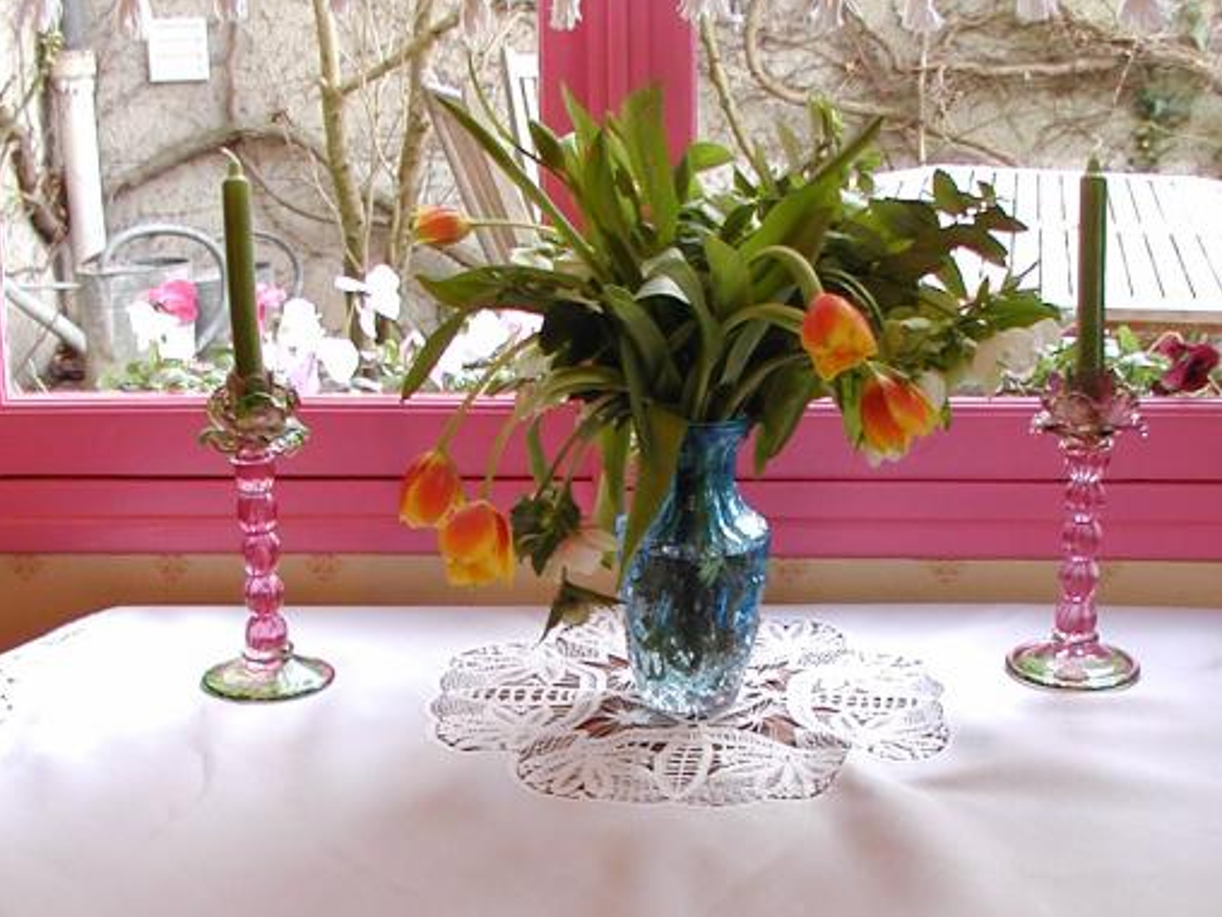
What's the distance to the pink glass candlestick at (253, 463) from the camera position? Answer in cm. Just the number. 209.3
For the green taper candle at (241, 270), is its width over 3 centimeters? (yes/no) No.
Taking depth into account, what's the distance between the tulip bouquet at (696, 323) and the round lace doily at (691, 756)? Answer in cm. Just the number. 28.7
